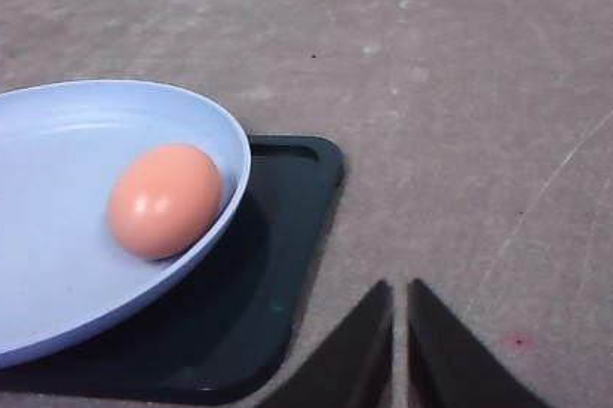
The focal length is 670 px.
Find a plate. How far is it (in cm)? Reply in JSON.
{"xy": [20, 267], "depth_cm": 30.0}
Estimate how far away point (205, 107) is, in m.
0.358
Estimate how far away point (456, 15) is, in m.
0.519
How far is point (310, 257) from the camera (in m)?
0.294
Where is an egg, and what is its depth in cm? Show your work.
Location: (165, 196)
Edges: (120, 245), (208, 157)
Size in pixels = √((208 − 120)² + (245 − 157)²) = 124 px
Actual size ≈ 5.1 cm
Depth = focal length × actual size ÷ size in pixels = 670 × 5.1 ÷ 124 = 27.6 cm
